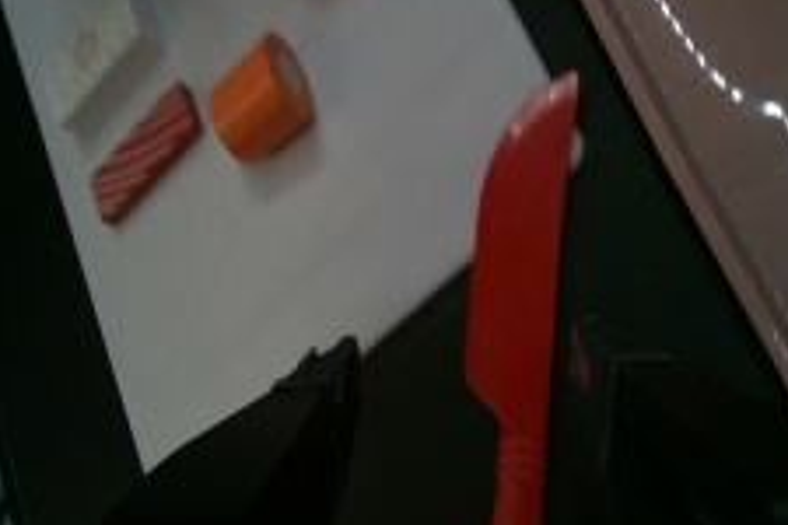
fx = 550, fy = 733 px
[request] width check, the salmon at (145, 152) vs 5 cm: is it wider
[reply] No.
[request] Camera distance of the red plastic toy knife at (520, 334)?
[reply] Approximately 24.7 cm.
